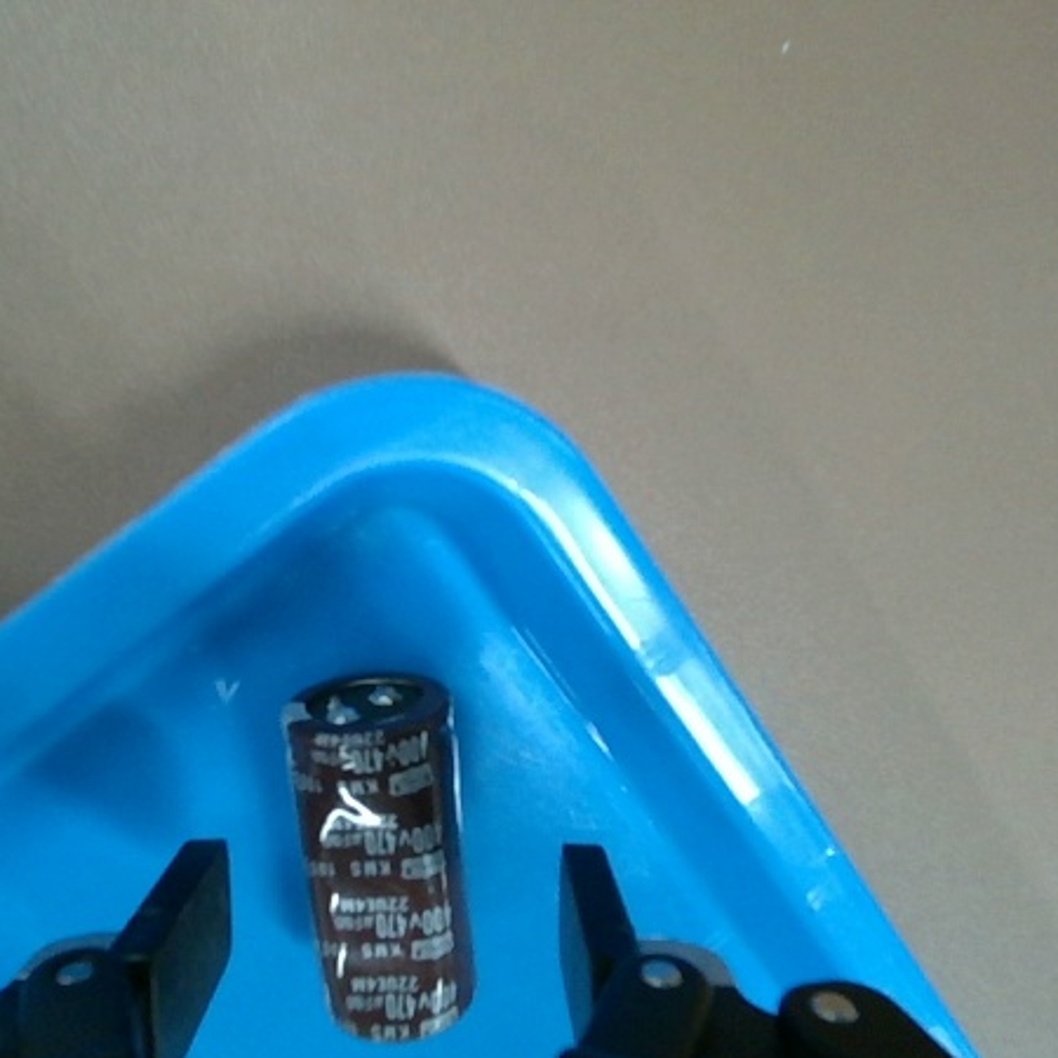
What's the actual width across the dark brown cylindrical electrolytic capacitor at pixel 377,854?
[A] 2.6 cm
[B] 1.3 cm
A

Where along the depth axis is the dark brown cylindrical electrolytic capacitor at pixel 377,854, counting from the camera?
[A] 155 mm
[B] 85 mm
A

